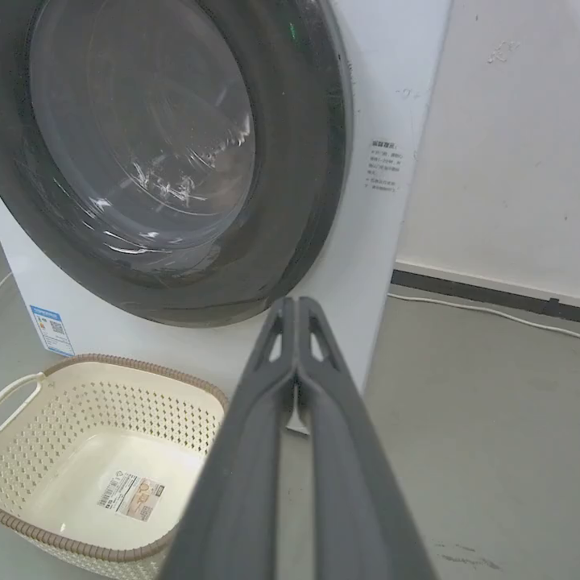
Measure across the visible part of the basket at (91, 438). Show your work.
Physical span ≈ 25.4 cm
Edges: (44, 550), (125, 359)
Span in the image = √((125 - 44)² + (550 - 359)²) = 207 px
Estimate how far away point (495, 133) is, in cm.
79.2
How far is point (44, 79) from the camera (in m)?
0.464
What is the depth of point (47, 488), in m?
0.565
